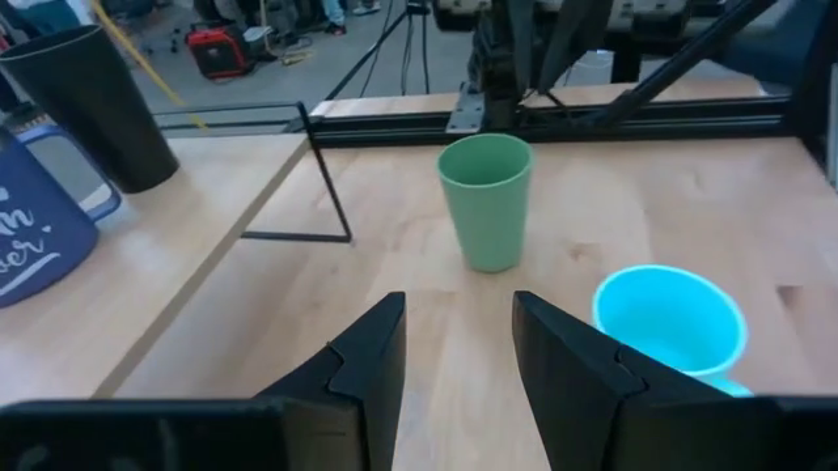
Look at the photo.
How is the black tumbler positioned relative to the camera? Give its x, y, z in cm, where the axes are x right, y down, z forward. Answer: [-26.9, -13.1, 31.9]
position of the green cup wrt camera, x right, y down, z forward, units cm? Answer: [6.1, -7.4, 41.3]
